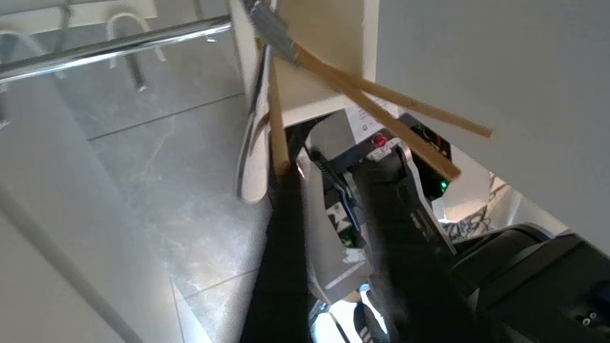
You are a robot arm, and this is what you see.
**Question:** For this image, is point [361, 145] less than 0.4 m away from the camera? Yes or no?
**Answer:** no

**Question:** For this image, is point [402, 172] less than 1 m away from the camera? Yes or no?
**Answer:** yes

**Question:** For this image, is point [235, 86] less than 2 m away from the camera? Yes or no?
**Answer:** yes

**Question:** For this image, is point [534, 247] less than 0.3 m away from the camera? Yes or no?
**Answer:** no

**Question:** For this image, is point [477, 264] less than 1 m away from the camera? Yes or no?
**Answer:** yes

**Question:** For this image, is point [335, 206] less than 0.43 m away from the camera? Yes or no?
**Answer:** no

